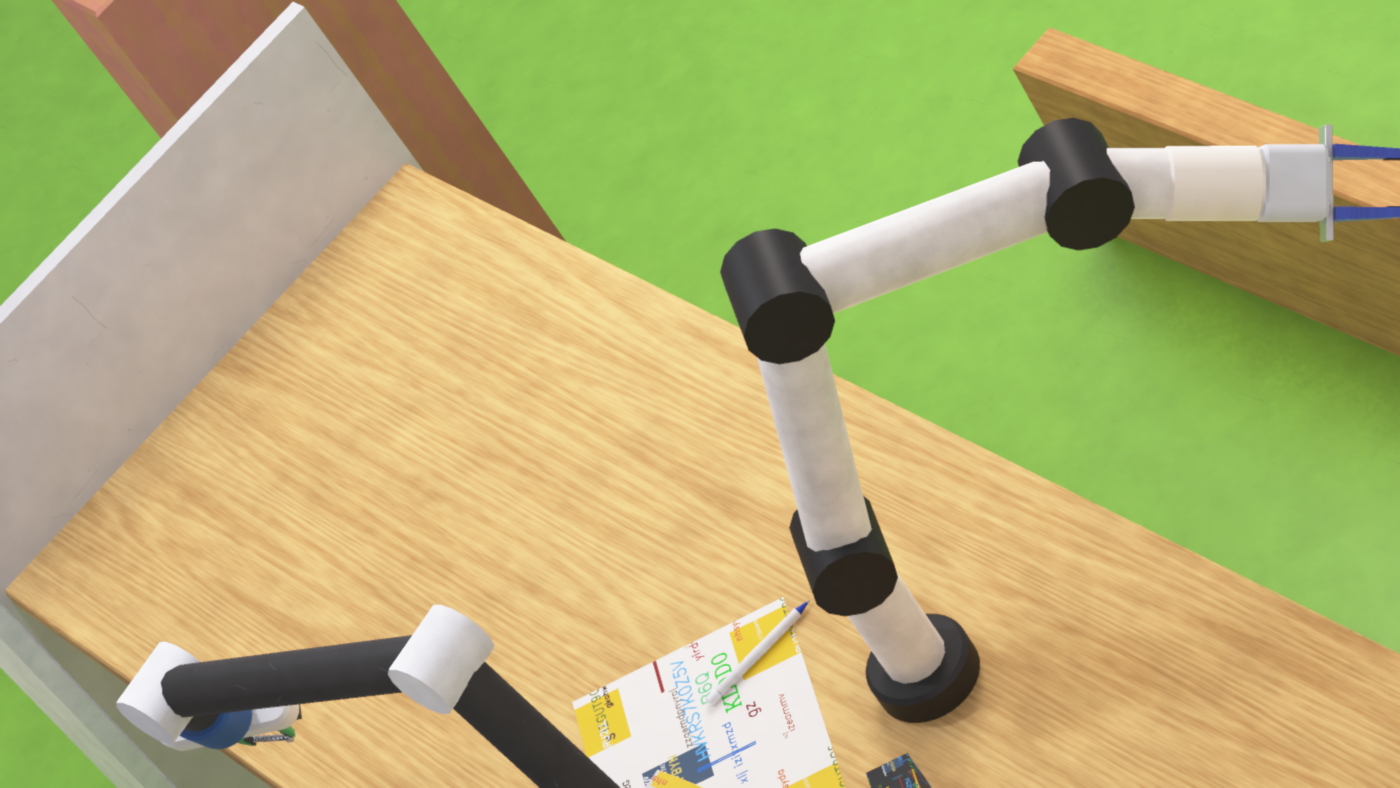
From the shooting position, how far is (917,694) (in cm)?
329.3

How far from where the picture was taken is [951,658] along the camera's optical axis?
10.830 ft

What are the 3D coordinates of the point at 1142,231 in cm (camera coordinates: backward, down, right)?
(-486.9, -20.2, 55.1)

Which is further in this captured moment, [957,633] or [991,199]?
[957,633]

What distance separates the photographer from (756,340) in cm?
298.9

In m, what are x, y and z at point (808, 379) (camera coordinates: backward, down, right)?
(-3.045, -0.011, 0.084)

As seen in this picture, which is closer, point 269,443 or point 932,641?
point 932,641

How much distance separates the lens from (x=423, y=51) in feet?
14.383

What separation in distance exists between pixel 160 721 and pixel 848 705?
1.962 ft

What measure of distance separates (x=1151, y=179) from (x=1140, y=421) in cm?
170.4

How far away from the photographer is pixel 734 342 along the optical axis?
371.2cm

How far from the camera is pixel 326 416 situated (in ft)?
12.804

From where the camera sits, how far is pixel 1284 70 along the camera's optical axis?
500.3 cm

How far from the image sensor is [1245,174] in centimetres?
305.6

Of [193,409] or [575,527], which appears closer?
[575,527]

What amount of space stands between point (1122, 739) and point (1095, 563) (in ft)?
0.627

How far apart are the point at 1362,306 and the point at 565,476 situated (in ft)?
4.172

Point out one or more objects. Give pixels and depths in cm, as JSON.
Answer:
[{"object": "pen", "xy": [756, 653], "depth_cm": 343.8}]
